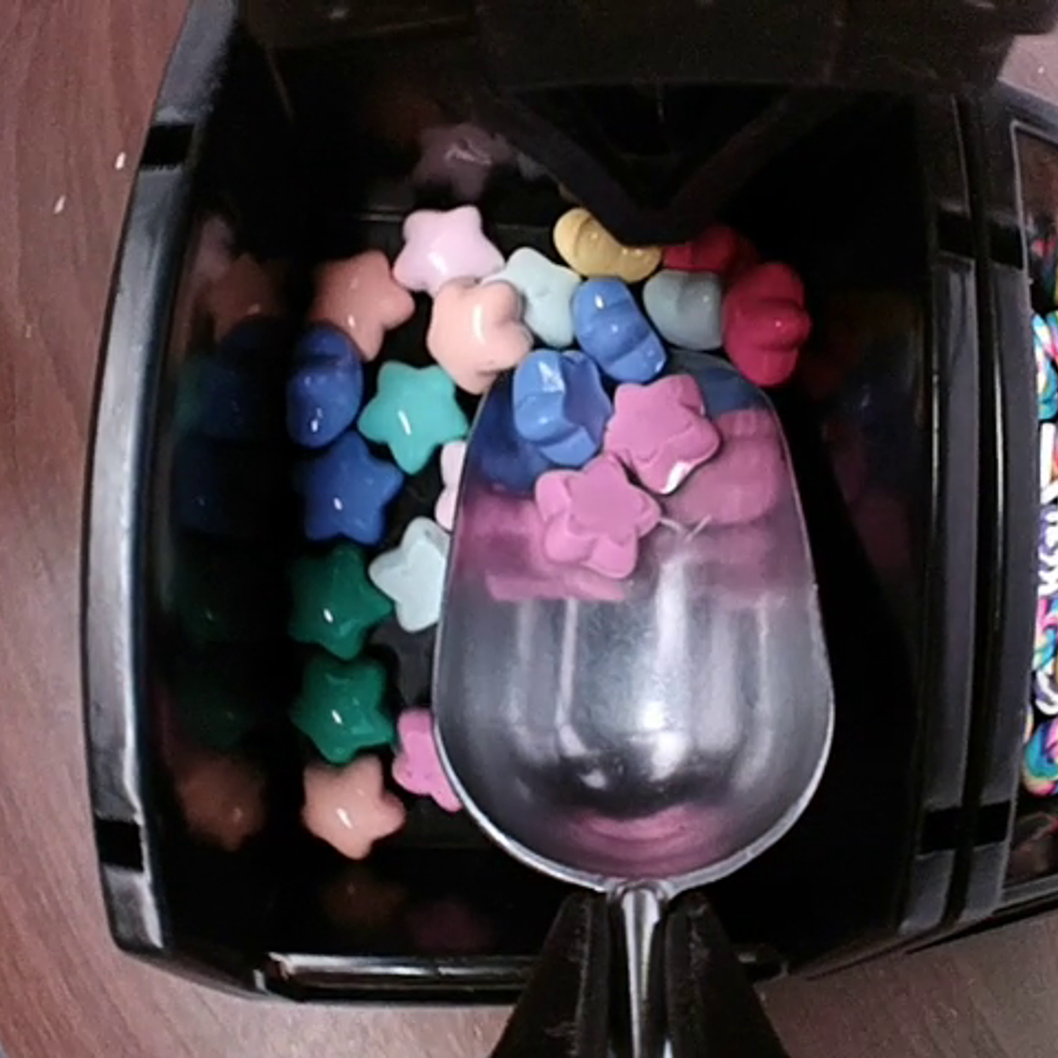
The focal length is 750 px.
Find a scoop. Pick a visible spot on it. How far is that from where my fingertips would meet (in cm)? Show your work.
Where the fingertips would meet: at (638, 924), depth ≈ 9.2 cm
Scoop: at (631, 726), depth ≈ 11.1 cm
Ahead = object depth − fingertip depth = 11.1 − 9.2 = 1.9 cm
Right of the fingertips ≈ -0.1 cm
Down from the fingertips ≈ -2.4 cm
Straight-line distance = √(ahead² + right² + down²) = √(1.9² + (-0.1)² + (-2.4)²) = 3.1 cm
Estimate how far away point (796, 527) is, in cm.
12.0
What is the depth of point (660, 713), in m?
0.112
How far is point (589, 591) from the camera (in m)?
0.123
